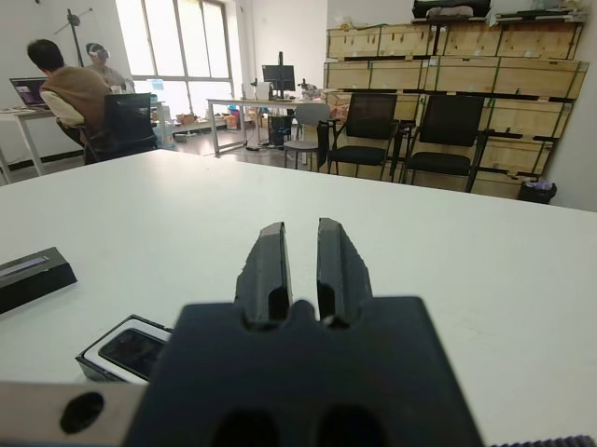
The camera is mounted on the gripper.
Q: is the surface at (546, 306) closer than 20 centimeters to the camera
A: No.
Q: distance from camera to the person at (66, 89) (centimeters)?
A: 183.9 centimeters.
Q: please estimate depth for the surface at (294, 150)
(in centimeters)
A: 245.8 centimeters.
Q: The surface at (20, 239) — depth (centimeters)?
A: 37.6 centimeters.
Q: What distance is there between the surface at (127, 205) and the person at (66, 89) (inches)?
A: 83.1 inches.
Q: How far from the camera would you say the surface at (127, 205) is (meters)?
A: 0.500 meters.
